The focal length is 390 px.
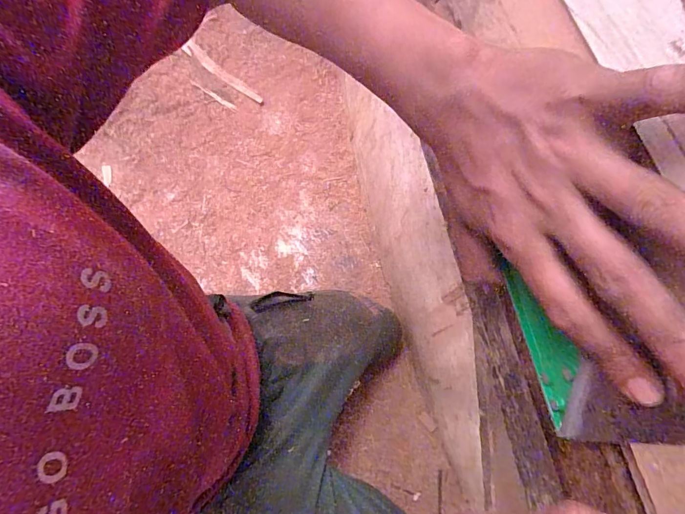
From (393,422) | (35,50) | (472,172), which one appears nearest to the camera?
(472,172)

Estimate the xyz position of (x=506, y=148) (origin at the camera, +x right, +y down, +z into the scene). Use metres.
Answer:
(0.078, -0.052, 0.185)

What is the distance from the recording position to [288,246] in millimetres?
959

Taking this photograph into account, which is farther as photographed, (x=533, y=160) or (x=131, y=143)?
(x=131, y=143)

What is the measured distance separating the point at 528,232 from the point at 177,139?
1.039 meters

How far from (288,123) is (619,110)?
1022mm

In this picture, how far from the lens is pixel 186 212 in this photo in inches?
37.59

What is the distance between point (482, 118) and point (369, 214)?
0.798 meters

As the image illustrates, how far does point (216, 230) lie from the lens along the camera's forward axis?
0.948m

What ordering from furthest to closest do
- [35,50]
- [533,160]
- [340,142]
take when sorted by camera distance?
[340,142]
[35,50]
[533,160]

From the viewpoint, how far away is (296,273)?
0.931m

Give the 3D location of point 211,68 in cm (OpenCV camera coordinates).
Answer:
(-37.6, -54.0, 111.6)

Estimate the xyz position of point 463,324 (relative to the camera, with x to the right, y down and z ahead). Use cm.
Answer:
(18.6, 10.3, 59.5)

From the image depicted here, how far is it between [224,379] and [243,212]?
1.870 feet

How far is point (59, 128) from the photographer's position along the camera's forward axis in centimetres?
29.2

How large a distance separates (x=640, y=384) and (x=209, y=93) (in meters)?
1.160

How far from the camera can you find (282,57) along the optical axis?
114.7 centimetres

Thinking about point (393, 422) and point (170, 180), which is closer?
point (393, 422)

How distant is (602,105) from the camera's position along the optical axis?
0.146 metres

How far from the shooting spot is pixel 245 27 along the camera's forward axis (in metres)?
1.128

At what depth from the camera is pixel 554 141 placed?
0.544ft

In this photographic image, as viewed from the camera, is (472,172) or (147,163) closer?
(472,172)

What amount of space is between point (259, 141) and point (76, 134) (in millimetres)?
789
